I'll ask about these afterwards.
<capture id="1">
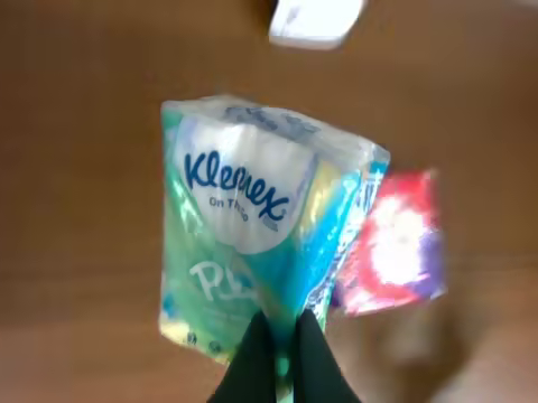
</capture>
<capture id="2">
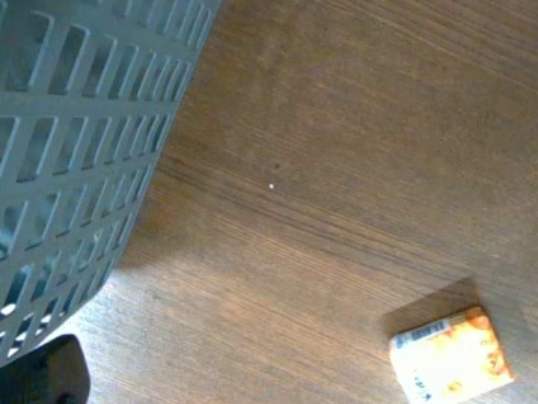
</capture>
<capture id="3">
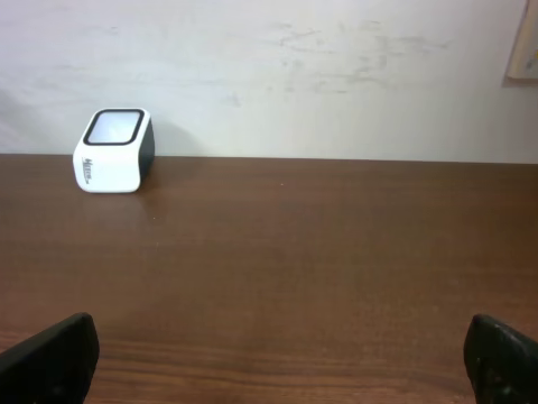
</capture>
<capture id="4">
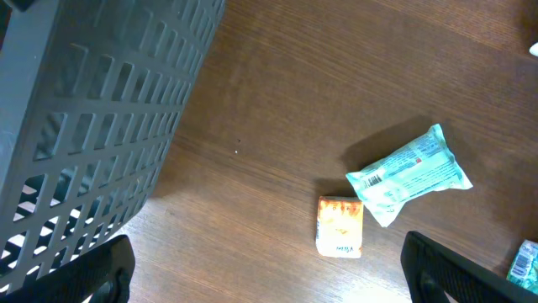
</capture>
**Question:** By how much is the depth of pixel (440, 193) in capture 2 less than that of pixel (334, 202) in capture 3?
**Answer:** 141 millimetres

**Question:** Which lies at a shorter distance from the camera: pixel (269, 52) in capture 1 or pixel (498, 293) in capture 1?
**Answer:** pixel (269, 52) in capture 1

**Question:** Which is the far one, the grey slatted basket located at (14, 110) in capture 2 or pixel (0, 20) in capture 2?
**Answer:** the grey slatted basket located at (14, 110) in capture 2

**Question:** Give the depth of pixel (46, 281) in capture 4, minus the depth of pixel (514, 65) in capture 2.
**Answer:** -261 millimetres

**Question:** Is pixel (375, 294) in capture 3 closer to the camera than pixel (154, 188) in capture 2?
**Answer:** yes

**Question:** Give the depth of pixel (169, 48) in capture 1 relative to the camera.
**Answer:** 396 millimetres

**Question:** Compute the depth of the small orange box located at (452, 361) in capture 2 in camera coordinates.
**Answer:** 339 millimetres

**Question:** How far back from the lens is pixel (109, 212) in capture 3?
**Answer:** 470 millimetres

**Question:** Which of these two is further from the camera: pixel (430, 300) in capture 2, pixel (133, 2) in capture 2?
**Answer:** pixel (430, 300) in capture 2

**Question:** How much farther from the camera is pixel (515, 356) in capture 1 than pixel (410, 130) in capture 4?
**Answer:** 145 millimetres

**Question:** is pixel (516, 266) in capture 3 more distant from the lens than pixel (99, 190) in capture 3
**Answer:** no

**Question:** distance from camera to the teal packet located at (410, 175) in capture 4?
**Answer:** 317 millimetres

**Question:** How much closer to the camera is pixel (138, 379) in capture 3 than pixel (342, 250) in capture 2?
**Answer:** 103 millimetres

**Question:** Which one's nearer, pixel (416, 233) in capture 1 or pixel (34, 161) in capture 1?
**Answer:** pixel (34, 161) in capture 1

